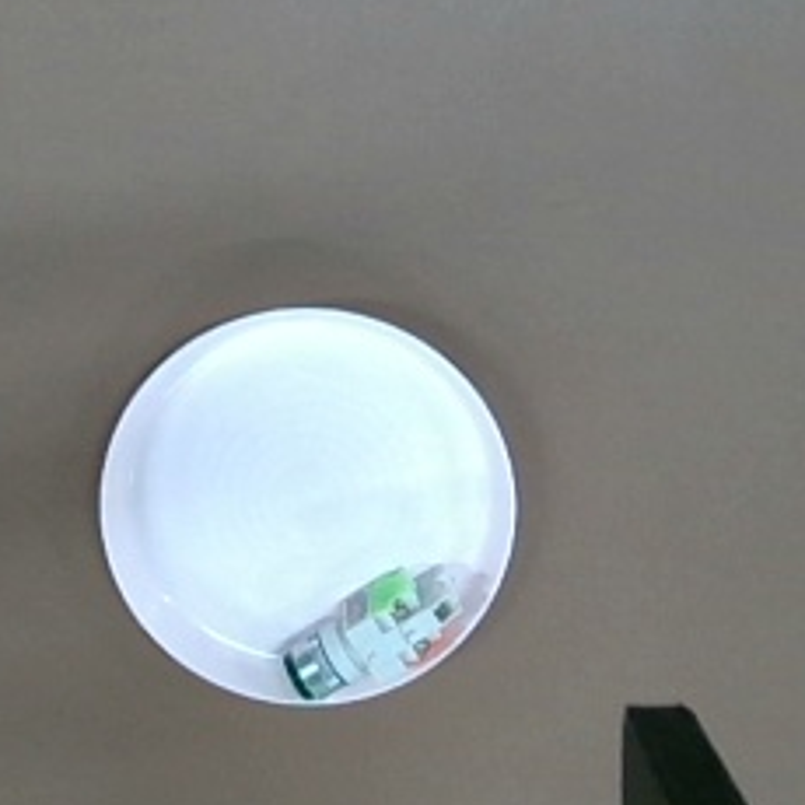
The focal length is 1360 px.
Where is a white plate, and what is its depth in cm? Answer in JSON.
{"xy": [309, 449], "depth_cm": 60.9}
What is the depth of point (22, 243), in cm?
60.2
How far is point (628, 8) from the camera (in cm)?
58.1
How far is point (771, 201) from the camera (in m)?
0.59
